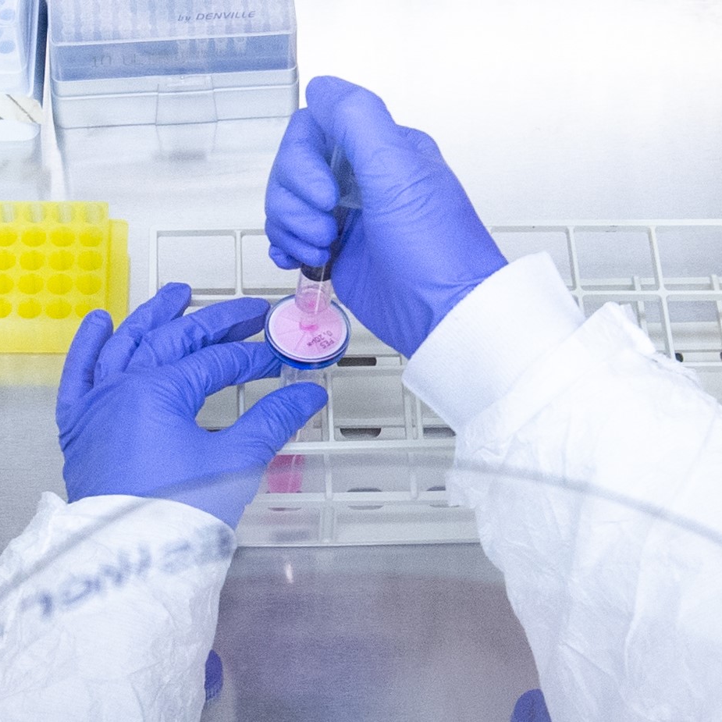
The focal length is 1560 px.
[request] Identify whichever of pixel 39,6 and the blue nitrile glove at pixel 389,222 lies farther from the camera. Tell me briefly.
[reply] I'd go with pixel 39,6.
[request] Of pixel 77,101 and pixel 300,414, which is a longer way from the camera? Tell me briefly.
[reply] The farther one is pixel 77,101.
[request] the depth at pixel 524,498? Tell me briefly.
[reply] Pixel 524,498 sits about 548 millimetres away.
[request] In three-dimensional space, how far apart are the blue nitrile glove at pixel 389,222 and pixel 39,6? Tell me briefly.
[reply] Roughly 256 millimetres in a straight line.
